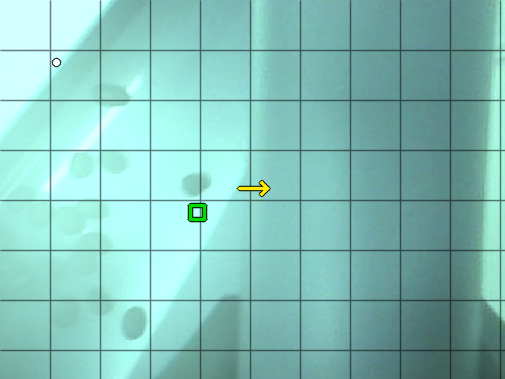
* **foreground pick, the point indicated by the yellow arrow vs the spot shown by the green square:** The point indicated by the yellow arrow
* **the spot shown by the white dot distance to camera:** 28.9 centimeters
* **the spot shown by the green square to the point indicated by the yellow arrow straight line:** 17.5 centimeters
